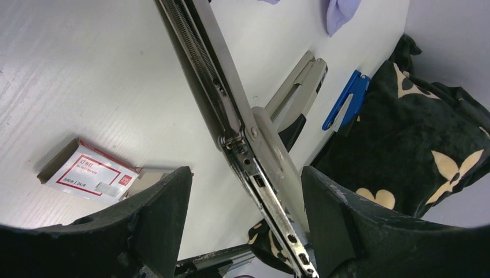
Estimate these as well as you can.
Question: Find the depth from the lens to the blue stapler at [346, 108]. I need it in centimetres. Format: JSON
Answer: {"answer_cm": 57.2}

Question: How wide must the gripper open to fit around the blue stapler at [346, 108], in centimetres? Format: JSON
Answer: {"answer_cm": 5.3}

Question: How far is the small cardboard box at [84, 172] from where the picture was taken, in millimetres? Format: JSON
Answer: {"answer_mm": 196}

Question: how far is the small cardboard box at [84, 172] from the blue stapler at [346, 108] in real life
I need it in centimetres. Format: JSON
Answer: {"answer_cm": 52.6}

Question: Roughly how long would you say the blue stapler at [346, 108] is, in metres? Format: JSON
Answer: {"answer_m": 0.137}

